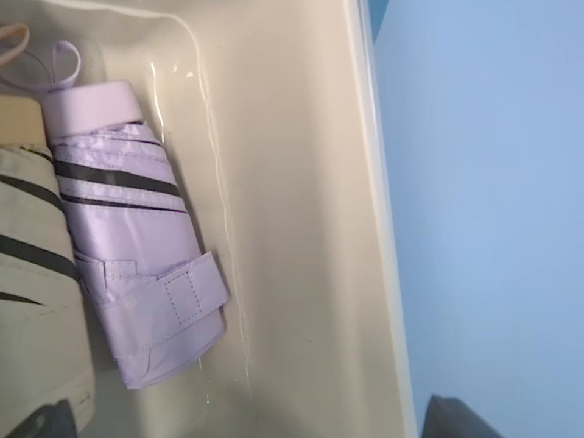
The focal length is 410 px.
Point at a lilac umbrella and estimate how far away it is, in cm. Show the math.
Position in the image: (140, 233)
Endpoints: (73, 84), (188, 365)
Apparent span = sqrt((188 - 73)^2 + (365 - 84)^2) = 304 px
Real span: about 14.5 cm
Depth = focal length * real span / apparent span = 410 * 14.5 / 304 = 19.6 cm
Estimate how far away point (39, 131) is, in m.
0.18
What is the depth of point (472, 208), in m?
0.29
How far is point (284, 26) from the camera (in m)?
0.19
